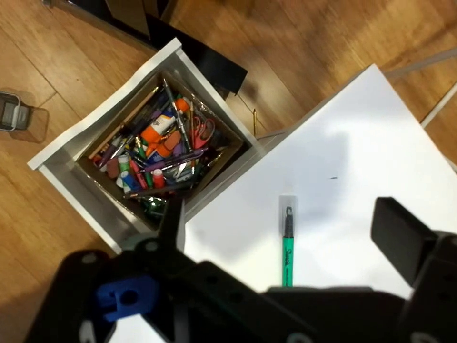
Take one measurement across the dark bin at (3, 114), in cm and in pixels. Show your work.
Physical span ≈ 10.4 cm
Endpoints: (0, 130), (8, 92)
Span in pixels = sqrt((8 - 0)^2 + (130 - 92)^2) = 39 px
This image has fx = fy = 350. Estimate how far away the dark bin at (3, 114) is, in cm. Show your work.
Distance = focal length * physical span / span in pixels = 350 * 10.4 / 39 = 93.3 cm
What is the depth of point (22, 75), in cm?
100.6
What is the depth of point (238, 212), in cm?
34.5
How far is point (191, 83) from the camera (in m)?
0.65
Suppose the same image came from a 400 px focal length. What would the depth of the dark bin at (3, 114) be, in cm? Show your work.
Distance = focal length * physical span / span in pixels = 400 * 10.4 / 39 = 106.7 cm
